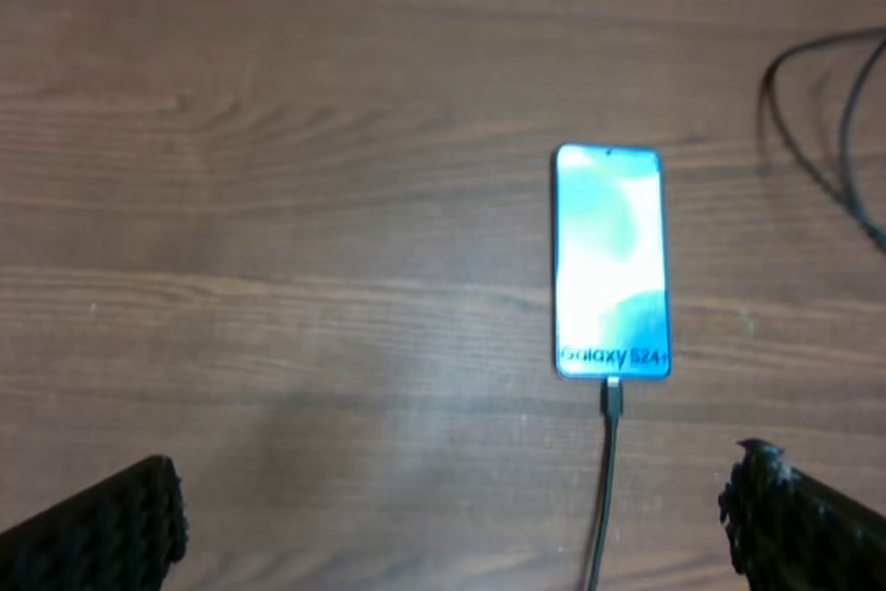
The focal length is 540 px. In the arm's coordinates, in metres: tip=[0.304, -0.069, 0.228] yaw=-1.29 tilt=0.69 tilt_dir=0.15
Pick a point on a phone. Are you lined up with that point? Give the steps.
Phone: pixel (611, 248)
Going straight down, the gripper lands at: (395, 437)
Gap right in the image: about 0.138 m
Gap up in the image: about 0.121 m
Image right, in the arm's axes = (cos(yaw), sin(yaw)) = (cos(-1.29), sin(-1.29)) = (0.277, -0.961)
Image up, in the arm's axes = (-sin(yaw), cos(yaw)) = (0.961, 0.277)
Move = gap right * image right + gap up * image up = 0.138 * (0.277, -0.961) + 0.121 * (0.961, 0.277) = (0.155, -0.099) m
Goal = tip + move = (0.304, -0.069) + (0.155, -0.099) = (0.459, -0.168) m
Distance to move = sqrt(0.155^2 + (-0.099)^2) = 0.184 m
Lined up (within 0.02 m)? 0.184 >= 0.02, so no
